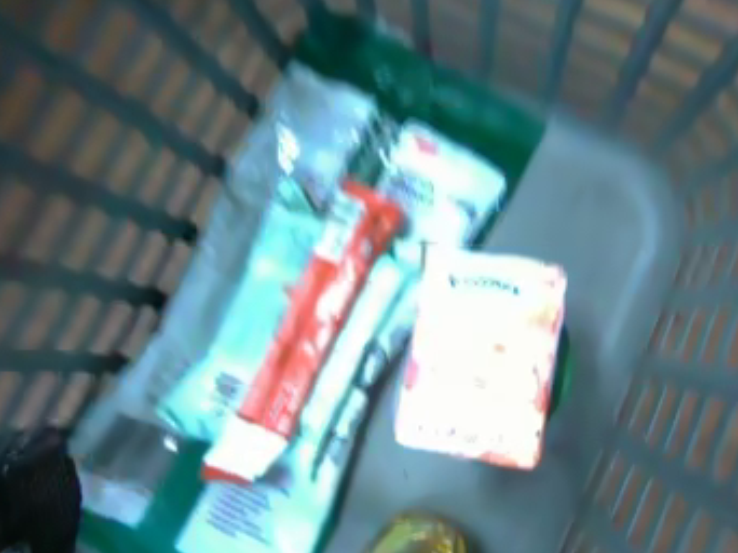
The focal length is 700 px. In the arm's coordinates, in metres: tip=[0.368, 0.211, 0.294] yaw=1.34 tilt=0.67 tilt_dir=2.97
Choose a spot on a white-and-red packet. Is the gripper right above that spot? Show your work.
White-and-red packet: pixel (477, 357)
Spot straight below the gripper: (491, 410)
Error right in the image ≈ -0.005 m
Error up in the image ≈ 0.018 m
Image right, in the arm's axes = (cos(yaw), sin(yaw)) = (cos(1.34), sin(1.34)) = (0.229, 0.973)
Image up, in the arm's axes = (-sin(yaw), cos(yaw)) = (-0.973, 0.229)
Move = error right × image right + error up × image up = -0.005 × (0.229, 0.973) + 0.018 × (-0.973, 0.229) = (-0.019, -0.001) m
Target = tip + move = (0.368, 0.211) + (-0.019, -0.001) = (0.349, 0.210) m
Length of the move = √((-0.019)² + (-0.001)²) = 0.019 m
Lined up (within 0.02 m)? 0.019 < 0.02, so yes
